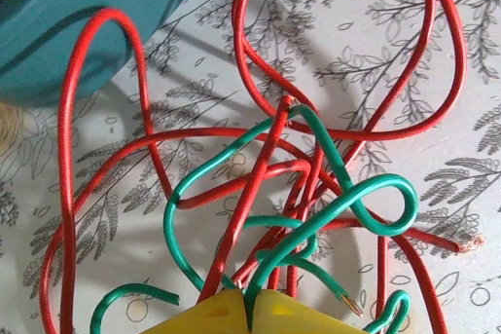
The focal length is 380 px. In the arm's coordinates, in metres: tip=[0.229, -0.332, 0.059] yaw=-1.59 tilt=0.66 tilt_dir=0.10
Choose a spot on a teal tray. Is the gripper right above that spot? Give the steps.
Teal tray: pixel (27, 25)
Spot straight below the gripper: (262, 293)
Gap right in the picture ≈ -0.050 m
Gap up in the picture ≈ 0.067 m
Picture right, in the arm's axes = (cos(yaw), sin(yaw)) = (cos(-1.59), sin(-1.59)) = (-0.019, -1.000)
Picture up, in the arm's axes = (-sin(yaw), cos(yaw)) = (1.000, -0.019)
Move = gap right × picture right + gap up × picture up = -0.050 × (-0.019, -1.000) + 0.067 × (1.000, -0.019) = (0.068, 0.049) m
Target = tip + move = (0.229, -0.332) + (0.068, 0.049) = (0.297, -0.283) m
Length of the move = √(0.068² + 0.049²) = 0.084 m
Lined up (within 0.02 m)? 0.084 ≥ 0.02, so no
